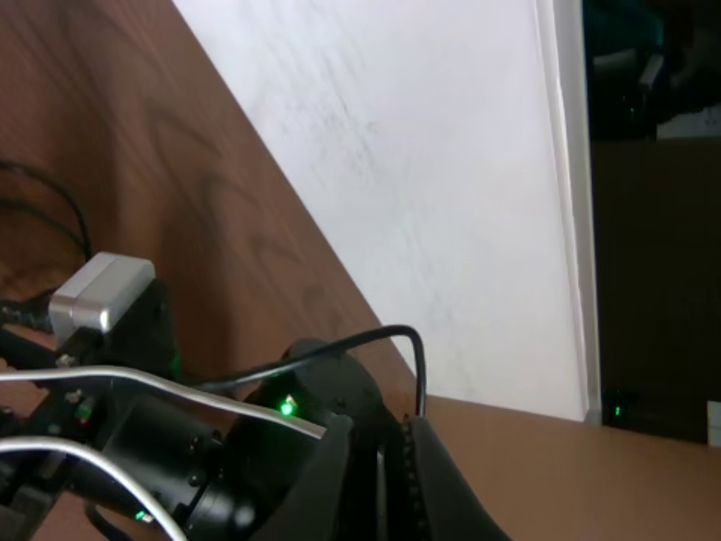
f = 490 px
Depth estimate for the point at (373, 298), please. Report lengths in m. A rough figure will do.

0.87 meters

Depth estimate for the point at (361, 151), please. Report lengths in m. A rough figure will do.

0.58 meters

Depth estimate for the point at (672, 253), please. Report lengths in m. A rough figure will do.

1.09 meters

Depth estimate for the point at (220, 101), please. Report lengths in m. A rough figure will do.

0.57 meters

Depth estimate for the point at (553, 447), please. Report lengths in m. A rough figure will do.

0.97 meters

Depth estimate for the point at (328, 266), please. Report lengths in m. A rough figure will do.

0.78 meters

